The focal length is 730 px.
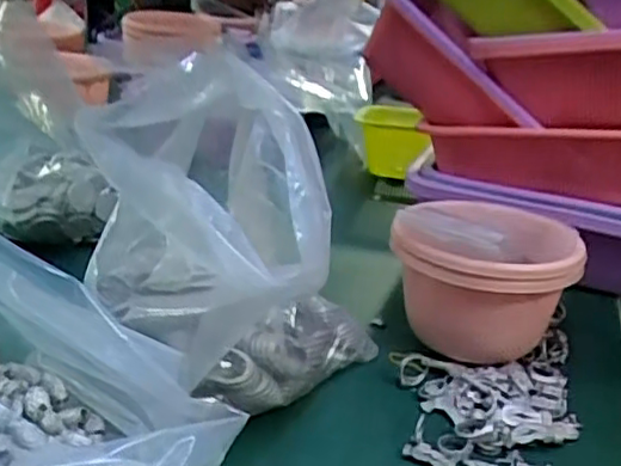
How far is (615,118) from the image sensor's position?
1.952 feet

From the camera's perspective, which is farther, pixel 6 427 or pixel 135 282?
pixel 135 282

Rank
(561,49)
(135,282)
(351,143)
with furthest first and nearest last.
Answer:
(351,143)
(561,49)
(135,282)

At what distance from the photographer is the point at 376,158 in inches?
36.13

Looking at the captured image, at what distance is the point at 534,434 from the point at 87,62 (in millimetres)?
810

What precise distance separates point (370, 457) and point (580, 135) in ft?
1.027

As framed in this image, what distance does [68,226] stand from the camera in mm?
695

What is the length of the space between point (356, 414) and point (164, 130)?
24.5 centimetres

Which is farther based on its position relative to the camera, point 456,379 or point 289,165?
point 456,379

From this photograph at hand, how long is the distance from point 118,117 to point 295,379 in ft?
2.141

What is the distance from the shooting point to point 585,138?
59.2 cm

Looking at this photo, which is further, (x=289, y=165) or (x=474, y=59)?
(x=474, y=59)

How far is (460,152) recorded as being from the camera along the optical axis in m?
0.650

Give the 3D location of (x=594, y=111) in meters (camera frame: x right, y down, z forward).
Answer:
(0.233, -0.100, 0.586)

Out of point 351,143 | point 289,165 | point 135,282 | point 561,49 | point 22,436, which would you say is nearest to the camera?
point 22,436

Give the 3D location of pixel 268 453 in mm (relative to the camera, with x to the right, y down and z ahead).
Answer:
(-27, 142, 472)

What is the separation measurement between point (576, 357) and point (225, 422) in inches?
12.99

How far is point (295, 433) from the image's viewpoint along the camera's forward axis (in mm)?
496

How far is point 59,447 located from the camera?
0.379 meters

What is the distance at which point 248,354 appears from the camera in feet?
1.566

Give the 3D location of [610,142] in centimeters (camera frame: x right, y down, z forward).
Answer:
(24.7, -7.4, 58.5)

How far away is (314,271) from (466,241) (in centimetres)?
16.5

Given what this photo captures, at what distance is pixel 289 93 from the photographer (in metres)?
0.927
